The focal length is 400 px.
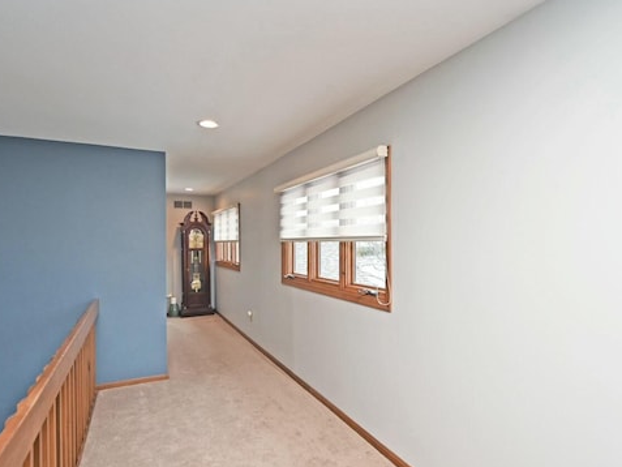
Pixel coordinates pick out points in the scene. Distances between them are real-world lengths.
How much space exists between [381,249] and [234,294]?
3.83 m

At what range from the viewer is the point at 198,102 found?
2.65m

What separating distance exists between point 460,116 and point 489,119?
0.18 m

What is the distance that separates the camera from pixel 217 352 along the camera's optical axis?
480cm

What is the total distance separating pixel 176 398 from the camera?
3427 millimetres

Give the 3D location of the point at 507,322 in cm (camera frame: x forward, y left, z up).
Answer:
(169, -84, -38)

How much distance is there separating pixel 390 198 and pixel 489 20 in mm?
1037

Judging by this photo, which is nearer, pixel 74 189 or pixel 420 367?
pixel 420 367

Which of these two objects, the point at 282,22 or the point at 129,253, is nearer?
the point at 282,22

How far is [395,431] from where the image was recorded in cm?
237

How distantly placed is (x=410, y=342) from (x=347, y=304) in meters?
0.75

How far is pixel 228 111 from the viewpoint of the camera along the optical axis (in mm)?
2837

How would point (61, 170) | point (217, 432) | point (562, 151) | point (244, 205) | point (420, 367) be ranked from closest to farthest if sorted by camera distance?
point (562, 151) < point (420, 367) < point (217, 432) < point (61, 170) < point (244, 205)

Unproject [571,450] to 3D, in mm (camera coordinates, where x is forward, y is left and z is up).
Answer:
(1430, -951, -792)

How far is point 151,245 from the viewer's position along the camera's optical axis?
3908 mm

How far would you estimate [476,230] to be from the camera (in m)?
1.85

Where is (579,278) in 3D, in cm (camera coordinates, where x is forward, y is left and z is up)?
(142, -96, -16)

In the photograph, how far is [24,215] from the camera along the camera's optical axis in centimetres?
347

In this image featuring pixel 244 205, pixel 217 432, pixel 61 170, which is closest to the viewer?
pixel 217 432

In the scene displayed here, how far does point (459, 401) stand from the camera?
1.92m

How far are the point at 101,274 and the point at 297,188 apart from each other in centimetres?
198

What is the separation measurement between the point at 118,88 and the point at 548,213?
2.36 metres
